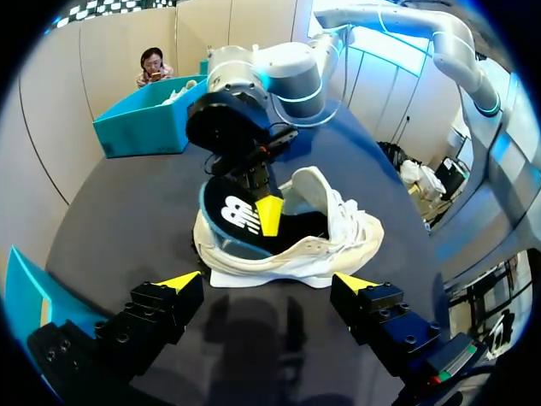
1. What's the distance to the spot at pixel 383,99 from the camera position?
About 161.4cm from the camera.
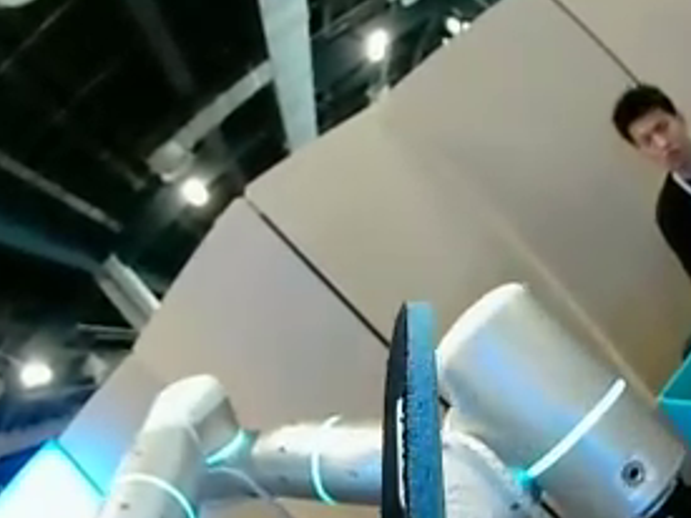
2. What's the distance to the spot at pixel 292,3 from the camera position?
About 524.6cm from the camera.
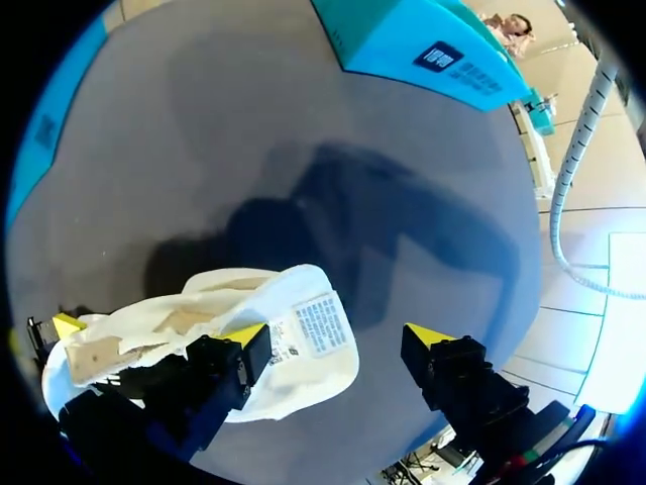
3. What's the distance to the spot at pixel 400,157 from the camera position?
About 21.6cm from the camera.
